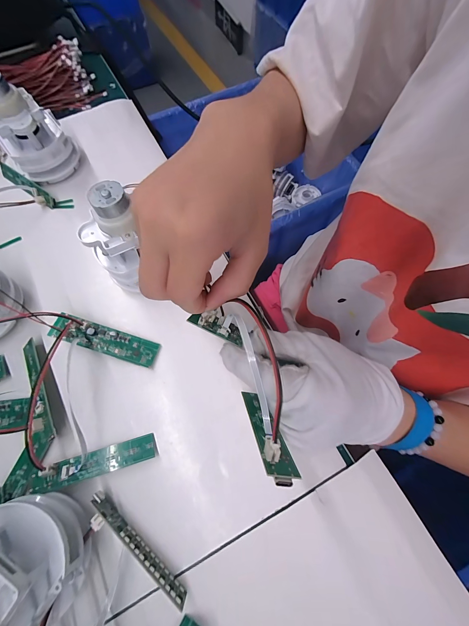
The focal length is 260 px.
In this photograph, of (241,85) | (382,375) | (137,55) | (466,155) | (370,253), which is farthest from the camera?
(137,55)

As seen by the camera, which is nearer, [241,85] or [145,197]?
[145,197]

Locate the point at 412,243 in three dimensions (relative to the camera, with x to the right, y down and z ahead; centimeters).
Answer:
(13.6, -5.3, 19.7)

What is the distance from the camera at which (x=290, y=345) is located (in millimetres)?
168

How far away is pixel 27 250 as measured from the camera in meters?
0.26

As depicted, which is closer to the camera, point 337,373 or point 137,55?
point 337,373

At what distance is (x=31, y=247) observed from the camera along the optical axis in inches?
10.29

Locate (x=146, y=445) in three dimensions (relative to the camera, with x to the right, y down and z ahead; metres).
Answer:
(-0.065, 0.098, 0.191)

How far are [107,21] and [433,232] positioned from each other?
1932 millimetres

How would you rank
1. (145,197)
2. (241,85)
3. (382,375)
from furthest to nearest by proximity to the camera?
(241,85) → (382,375) → (145,197)

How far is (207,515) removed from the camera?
0.18 meters

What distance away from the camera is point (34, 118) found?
24.3 centimetres

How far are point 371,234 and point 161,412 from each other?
0.21m

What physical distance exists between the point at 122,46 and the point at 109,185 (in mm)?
1862

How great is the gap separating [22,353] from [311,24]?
351 millimetres

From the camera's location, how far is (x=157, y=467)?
188 millimetres

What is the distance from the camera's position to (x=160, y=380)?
21.5 cm

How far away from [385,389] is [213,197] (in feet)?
0.54

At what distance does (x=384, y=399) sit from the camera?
171mm

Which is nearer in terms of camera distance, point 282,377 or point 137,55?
point 282,377

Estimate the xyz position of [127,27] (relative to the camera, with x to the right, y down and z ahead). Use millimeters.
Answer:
(-556, -1486, 1362)

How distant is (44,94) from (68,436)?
0.41 m

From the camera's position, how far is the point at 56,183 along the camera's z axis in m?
0.29
